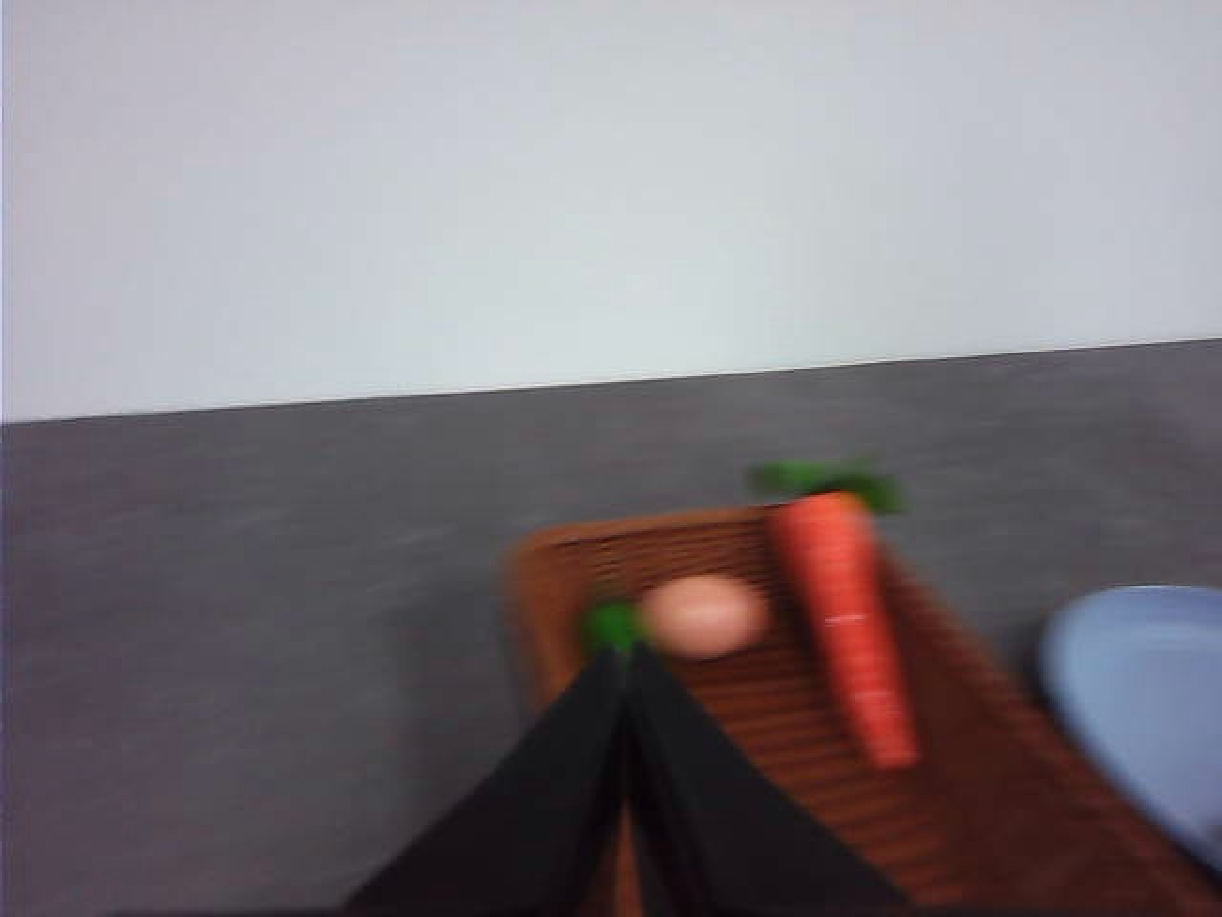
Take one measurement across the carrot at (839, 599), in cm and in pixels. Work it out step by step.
Actual span ≈ 13.6 cm
Endpoints: (814, 496), (882, 766)
Apparent span = √((882 − 814)² + (766 − 496)²) = 278 px
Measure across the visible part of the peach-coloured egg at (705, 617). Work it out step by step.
Actual span ≈ 4.2 cm
Endpoints: (700, 575), (710, 658)
Apparent span = √((710 − 700)² + (658 − 575)²) = 84 px
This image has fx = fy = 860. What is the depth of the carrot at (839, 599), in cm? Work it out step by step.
Distance from the camera = focal length × actual span / apparent span = 860 × 13.6 / 278 = 42.1 cm
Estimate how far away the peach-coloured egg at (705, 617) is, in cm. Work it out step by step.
Distance from the camera = focal length × actual span / apparent span = 860 × 4.2 / 84 = 43.0 cm
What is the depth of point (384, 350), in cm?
70.8
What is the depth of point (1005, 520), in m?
0.609
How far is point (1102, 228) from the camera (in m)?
0.835
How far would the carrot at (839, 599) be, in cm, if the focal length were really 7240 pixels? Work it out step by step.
Distance from the camera = focal length × actual span / apparent span = 7240 × 13.6 / 278 = 354.2 cm
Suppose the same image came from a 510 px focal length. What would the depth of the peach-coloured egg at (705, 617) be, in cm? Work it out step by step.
Distance from the camera = focal length × actual span / apparent span = 510 × 4.2 / 84 = 25.5 cm
